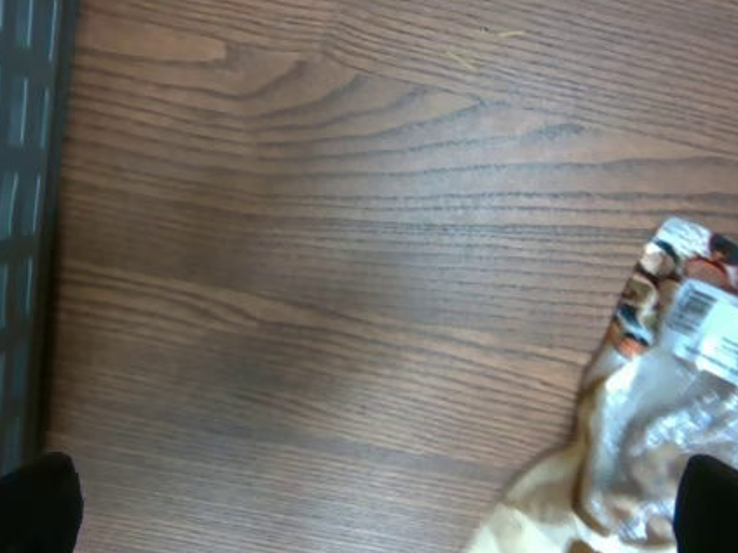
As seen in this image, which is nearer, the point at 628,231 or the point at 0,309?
the point at 0,309

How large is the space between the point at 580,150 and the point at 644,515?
21.1 cm

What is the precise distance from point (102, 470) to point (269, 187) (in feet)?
0.594

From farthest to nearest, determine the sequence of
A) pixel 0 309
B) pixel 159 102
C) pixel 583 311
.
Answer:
pixel 583 311, pixel 159 102, pixel 0 309

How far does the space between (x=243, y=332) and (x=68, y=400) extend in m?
0.102

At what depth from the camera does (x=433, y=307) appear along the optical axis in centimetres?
30.5

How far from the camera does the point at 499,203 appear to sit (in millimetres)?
300

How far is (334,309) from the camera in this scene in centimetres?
30.3

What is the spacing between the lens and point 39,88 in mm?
247

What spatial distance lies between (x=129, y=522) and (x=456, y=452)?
187 mm

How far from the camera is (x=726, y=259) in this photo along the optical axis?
0.309 metres

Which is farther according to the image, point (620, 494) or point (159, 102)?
point (620, 494)

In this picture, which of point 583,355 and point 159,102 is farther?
point 583,355

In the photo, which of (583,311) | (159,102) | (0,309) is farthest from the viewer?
(583,311)

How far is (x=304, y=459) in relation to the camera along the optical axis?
12.31 inches

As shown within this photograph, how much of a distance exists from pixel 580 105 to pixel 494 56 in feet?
0.169

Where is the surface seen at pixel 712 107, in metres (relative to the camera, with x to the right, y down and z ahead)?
(0.182, -0.090, 0.299)

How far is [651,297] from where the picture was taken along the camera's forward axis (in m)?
0.310

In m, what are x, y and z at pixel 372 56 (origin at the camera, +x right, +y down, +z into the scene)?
(0.002, -0.111, 0.289)

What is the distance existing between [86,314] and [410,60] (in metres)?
0.215

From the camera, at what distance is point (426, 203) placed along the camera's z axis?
29.8 cm

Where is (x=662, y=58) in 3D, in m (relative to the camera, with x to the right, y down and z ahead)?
(0.153, -0.114, 0.295)

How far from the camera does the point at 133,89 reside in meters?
0.286
